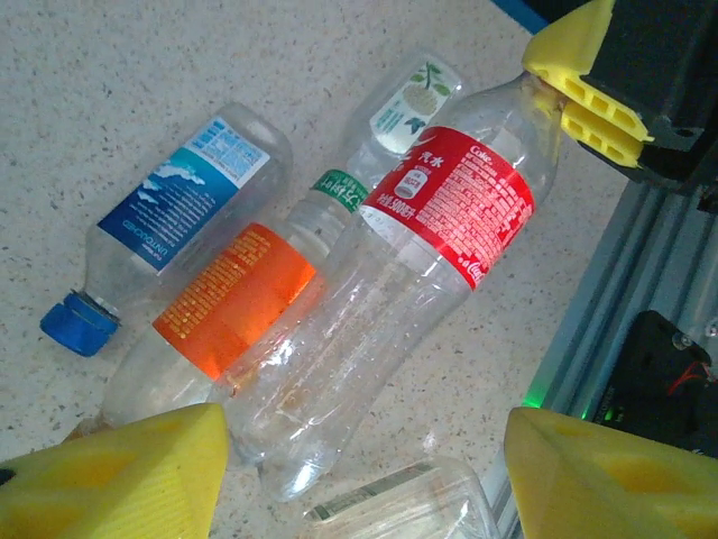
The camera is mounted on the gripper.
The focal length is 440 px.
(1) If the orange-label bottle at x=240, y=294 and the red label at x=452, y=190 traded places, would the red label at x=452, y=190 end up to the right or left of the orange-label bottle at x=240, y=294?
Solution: left
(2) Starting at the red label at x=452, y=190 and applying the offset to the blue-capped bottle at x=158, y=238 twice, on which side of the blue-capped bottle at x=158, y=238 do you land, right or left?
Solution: left
